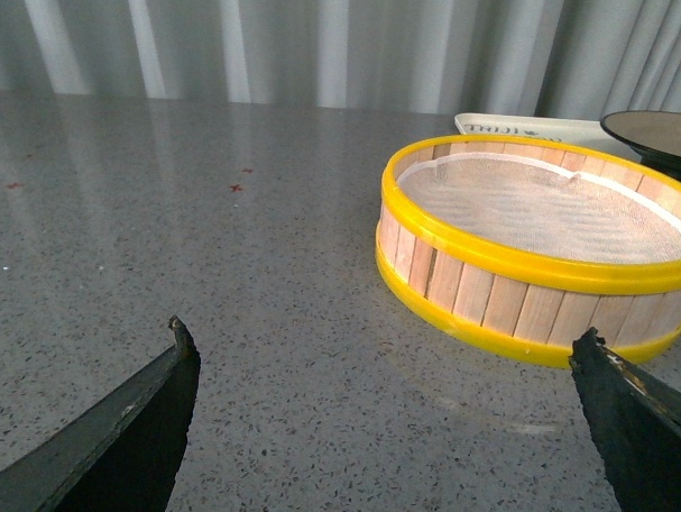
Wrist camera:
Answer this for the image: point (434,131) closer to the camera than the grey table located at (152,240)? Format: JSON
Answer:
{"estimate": false}
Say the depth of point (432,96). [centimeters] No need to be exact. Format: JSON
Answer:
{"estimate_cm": 70}
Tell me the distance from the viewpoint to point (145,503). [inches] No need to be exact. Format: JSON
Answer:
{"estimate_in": 3}
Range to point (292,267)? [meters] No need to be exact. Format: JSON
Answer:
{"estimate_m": 0.32}
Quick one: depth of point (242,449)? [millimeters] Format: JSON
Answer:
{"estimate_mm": 197}
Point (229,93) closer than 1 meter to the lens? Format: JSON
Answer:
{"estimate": true}
